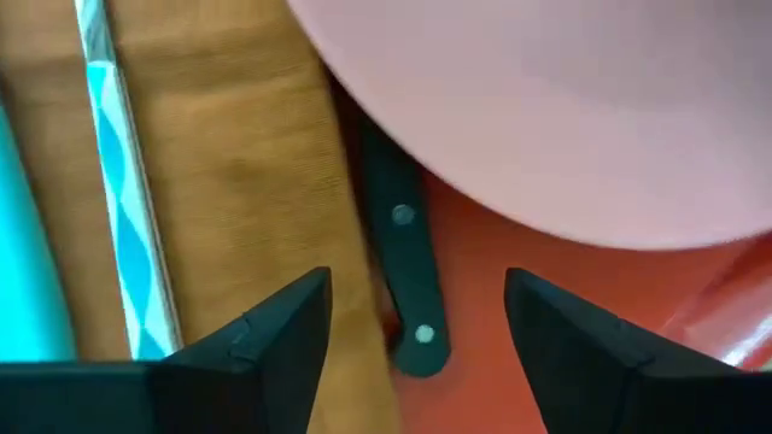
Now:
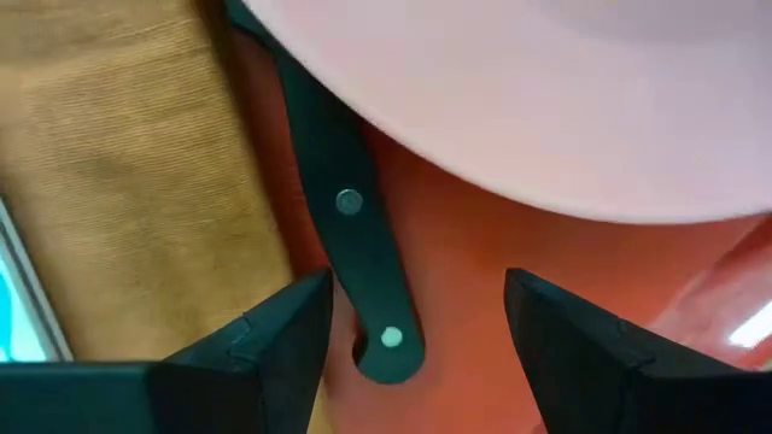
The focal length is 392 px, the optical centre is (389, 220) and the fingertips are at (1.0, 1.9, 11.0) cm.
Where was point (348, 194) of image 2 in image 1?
[402, 208]
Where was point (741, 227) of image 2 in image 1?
[728, 254]
